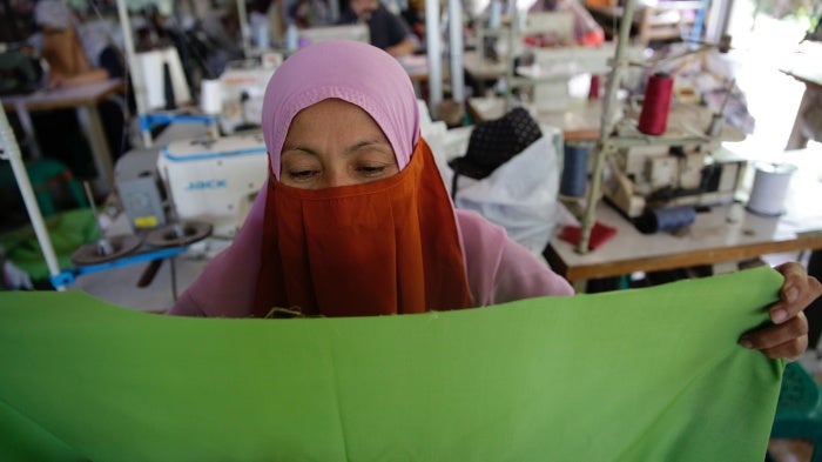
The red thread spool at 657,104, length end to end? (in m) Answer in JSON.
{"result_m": 0.139}
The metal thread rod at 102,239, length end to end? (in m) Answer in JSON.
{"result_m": 0.150}
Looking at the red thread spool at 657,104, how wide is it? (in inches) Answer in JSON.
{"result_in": 2.4}
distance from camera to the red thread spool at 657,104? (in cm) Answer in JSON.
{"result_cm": 140.6}
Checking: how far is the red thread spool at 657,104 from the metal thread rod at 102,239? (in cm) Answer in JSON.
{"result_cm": 119.6}
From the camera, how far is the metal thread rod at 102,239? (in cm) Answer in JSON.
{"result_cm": 127.9}
